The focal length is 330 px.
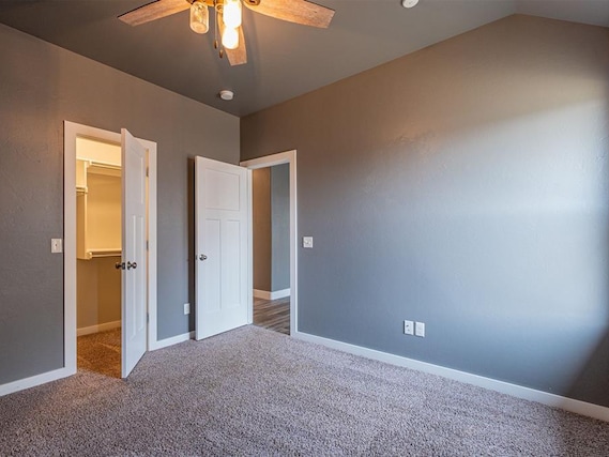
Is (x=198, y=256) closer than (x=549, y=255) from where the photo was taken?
No

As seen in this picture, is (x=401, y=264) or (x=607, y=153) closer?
(x=607, y=153)

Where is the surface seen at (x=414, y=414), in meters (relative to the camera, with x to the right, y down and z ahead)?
(0.69, 1.18, 2.09)

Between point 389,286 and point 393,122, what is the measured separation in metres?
1.44

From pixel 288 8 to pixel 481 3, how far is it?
1411 mm

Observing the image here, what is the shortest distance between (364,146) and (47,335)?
10.1ft

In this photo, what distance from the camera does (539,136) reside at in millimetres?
2247

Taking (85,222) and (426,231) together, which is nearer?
(426,231)

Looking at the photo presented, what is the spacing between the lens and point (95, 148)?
12.2ft

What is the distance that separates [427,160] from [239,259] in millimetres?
2370

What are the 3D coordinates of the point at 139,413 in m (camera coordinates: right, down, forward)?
(-1.04, 1.17, 2.02)

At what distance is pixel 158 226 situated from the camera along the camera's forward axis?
10.6ft

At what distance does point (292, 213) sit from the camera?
3548mm

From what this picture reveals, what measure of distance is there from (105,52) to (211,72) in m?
0.85

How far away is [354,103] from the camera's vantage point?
313cm

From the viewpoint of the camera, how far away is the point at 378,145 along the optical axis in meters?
2.98

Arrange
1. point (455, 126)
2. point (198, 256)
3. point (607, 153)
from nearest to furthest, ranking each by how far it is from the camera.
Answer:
point (607, 153)
point (455, 126)
point (198, 256)

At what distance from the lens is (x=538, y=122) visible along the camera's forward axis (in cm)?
225

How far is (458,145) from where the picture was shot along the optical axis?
2.56m

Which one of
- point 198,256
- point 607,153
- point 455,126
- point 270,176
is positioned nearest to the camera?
point 607,153

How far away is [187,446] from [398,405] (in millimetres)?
1337

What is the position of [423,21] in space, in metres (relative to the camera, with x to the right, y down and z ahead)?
(0.84, -1.47, 2.35)

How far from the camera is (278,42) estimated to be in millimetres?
2512
